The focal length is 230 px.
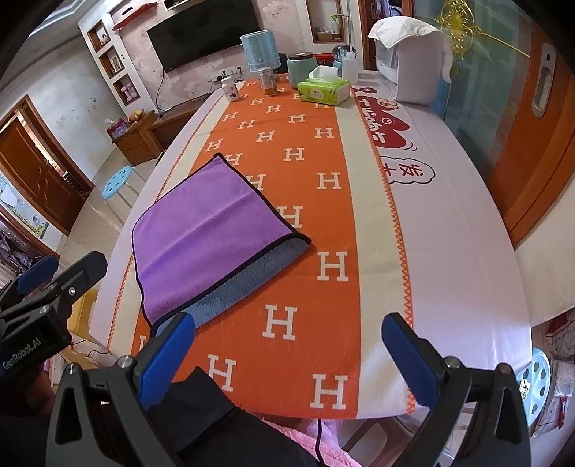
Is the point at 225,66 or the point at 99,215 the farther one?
the point at 99,215

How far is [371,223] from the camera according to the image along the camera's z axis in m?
0.342

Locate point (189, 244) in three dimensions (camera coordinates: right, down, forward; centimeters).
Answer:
(-17.7, 1.9, 37.8)

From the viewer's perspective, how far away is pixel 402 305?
0.263 m

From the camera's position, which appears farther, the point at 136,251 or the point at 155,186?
the point at 155,186

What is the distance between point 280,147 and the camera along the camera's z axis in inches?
19.56

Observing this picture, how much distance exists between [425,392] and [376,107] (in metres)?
0.700

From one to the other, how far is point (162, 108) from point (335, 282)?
2.925 metres

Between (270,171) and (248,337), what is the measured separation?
1.061 ft

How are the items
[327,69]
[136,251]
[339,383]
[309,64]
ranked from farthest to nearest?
[309,64] > [327,69] > [136,251] > [339,383]

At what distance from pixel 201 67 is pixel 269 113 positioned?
199.4 centimetres

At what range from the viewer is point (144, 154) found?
2138mm

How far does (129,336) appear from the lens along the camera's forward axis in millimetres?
302

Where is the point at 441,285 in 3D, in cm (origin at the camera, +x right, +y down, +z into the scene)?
(22.5, 7.2, 26.4)

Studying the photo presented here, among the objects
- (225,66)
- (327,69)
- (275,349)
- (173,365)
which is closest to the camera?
(173,365)

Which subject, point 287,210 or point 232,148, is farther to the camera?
point 232,148

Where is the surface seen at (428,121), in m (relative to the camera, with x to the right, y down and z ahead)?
(0.401, -0.331, 0.493)

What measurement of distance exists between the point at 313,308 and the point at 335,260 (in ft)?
0.254

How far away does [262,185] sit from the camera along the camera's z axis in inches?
17.05

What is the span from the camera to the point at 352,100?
1.954 ft

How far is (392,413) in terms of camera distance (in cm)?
18.6

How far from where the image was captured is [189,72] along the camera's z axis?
5.850ft

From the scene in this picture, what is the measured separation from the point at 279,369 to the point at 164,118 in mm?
2666
